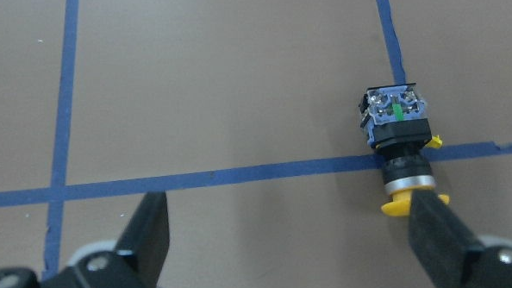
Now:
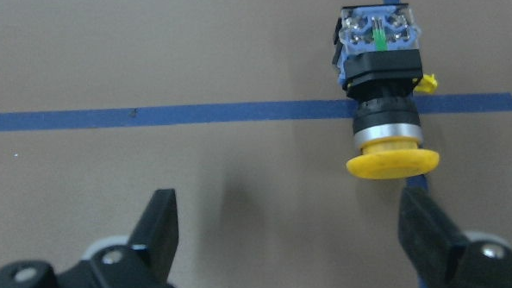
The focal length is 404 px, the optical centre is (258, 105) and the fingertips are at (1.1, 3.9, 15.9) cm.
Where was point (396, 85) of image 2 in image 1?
[413, 145]
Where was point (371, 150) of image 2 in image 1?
[399, 197]
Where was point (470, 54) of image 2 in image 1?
[461, 113]
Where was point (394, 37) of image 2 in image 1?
[408, 109]
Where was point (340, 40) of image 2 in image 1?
[369, 114]
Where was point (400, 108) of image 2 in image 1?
[418, 163]
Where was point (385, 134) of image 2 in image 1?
[409, 184]
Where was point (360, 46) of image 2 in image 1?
[384, 117]
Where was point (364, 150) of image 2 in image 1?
[393, 196]
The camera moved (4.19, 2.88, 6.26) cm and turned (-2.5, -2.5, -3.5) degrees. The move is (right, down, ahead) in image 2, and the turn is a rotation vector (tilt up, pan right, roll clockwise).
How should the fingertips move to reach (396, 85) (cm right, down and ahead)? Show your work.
Same point in image 1: (413, 145)
Lens distortion: small
Without the rotation = (413, 145) rotated by (2.5, 2.5, 3.5) degrees = (431, 138)
Disparity in y = 138 − 85 = 53 px
Pixels from centre = 138 − 105 = 33 px
Depth = (focal length × move down − pixels from centre × move ahead) / disparity = (404 × 2.88 − 33 × 6.26) / 53 = (1163.52 − 206.58) / 53 = 956.94 / 53 = 18.1 cm
Right of the camera = (x − centre x) × depth / focal length = (396 − 258) × 18.1 / 404 = 6.2 cm
Down from the camera = (y − centre y) × depth / focal length = (85 − 105) × 18.1 / 404 = -0.9 cm
From the fingertips = (right, down, depth) − fingertips = (6.2, -0.9, 18.1) − (1.1, 3.9, 15.9) = (5.1, -4.8, 2.2) cm
Between the fingers? no
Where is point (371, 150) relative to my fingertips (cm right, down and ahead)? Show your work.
Same point in image 1: (399, 197)
Lens distortion: small
Without the rotation = (399, 197) rotated by (2.5, 2.5, 3.5) degrees = (412, 189)
Disparity in x = 412 − 371 = 41 px
Pixels from centre = 412 − 258 = 154 px
Depth = (focal length × move right − pixels from centre × move ahead) / disparity = (404 × 4.19 − 154 × 6.26) / 41 = (1692.76 − 964.04) / 41 = 728.72 / 41 = 17.8 cm
Right of the camera = (x − centre x) × depth / focal length = (371 − 258) × 17.8 / 404 = 5.0 cm
Down from the camera = (y − centre y) × depth / focal length = (150 − 105) × 17.8 / 404 = 2.0 cm
From the fingertips = (right, down, depth) − fingertips = (5.0, 2.0, 17.8) − (1.1, 3.9, 15.9) = (3.9, -1.9, 1.9) cm
Between the fingers? no
